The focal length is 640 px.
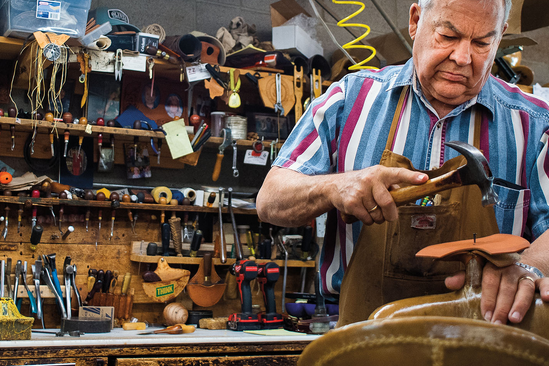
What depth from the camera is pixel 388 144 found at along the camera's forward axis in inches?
51.5

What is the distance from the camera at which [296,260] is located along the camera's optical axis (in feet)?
11.1

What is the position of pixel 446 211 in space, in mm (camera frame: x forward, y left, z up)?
(1219, -323, -53)

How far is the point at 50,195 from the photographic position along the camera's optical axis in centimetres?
292

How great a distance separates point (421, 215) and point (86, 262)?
2.25 m

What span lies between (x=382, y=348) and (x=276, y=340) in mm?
1675

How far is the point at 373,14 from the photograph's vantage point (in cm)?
415

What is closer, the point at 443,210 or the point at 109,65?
the point at 443,210

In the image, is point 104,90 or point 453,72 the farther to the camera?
point 104,90

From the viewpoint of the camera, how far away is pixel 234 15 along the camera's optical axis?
146 inches

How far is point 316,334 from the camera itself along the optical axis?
2470 mm

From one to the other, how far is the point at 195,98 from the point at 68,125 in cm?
77

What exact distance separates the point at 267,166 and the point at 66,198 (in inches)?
43.0

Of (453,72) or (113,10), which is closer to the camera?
(453,72)

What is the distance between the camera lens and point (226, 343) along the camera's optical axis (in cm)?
208

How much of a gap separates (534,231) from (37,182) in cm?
227

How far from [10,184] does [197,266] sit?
38.9 inches

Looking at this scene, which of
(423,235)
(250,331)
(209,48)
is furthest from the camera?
(209,48)

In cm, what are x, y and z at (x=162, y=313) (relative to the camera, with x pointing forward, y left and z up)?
(323, 55, -64)

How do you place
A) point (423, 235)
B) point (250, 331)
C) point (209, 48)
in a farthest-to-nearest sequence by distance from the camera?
point (209, 48)
point (250, 331)
point (423, 235)

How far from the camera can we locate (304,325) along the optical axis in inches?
105

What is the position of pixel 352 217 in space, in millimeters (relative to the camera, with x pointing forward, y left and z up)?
(1098, -132, -58)

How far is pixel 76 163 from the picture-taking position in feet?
10.2
